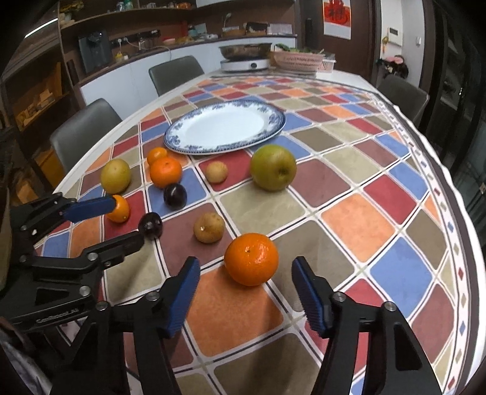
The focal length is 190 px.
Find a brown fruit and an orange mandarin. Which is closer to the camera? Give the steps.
Brown fruit: pixel (209, 227), depth ≈ 15.4 cm
Orange mandarin: pixel (251, 259), depth ≈ 12.2 cm
Compare the depths: 12.2 < 15.4
Answer: orange mandarin
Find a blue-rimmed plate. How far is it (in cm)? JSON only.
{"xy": [275, 114], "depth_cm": 30.9}
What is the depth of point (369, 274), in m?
0.13
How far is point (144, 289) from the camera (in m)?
0.14
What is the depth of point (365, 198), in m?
0.19
